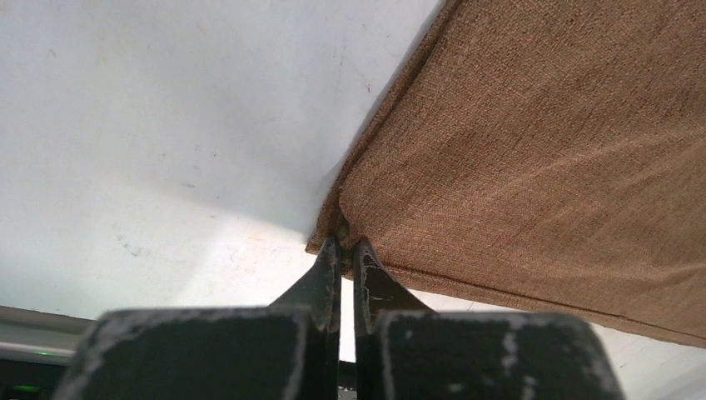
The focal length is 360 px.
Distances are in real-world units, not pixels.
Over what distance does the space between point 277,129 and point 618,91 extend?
129 millimetres

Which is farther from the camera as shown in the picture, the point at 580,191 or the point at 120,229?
the point at 580,191

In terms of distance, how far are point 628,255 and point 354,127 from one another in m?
0.183

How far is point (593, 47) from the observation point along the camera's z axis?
0.406ft

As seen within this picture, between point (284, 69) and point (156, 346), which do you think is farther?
point (284, 69)

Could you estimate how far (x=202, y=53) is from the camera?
0.100m

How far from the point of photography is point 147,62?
0.099 m

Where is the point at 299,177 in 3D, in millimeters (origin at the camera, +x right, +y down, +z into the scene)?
(-20, -9, 132)

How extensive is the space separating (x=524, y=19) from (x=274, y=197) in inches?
4.10

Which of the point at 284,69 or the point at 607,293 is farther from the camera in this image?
the point at 607,293

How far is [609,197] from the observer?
172mm

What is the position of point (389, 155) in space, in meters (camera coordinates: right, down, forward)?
(0.013, -0.017, 0.132)

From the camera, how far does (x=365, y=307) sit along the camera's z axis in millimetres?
77

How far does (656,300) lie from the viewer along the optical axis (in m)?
0.248

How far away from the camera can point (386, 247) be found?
0.523 feet

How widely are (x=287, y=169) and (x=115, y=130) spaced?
0.177 ft

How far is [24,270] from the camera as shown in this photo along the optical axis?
5.17 inches
